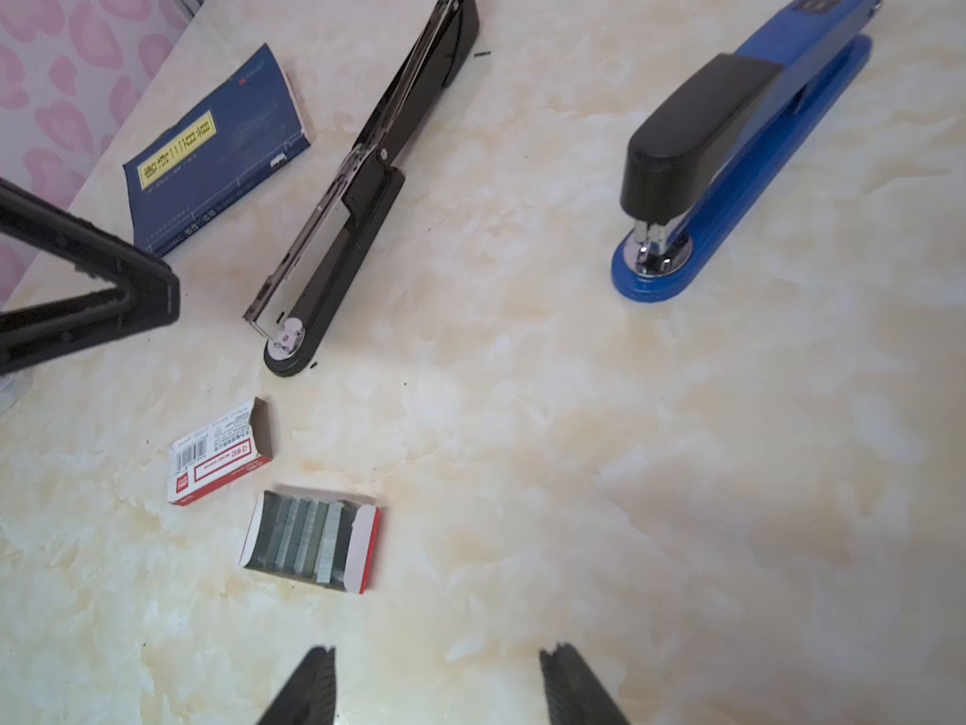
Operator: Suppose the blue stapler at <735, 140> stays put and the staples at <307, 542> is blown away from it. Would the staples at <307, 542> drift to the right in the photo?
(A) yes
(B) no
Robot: (B)
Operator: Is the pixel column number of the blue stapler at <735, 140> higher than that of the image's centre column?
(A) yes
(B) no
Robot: (A)
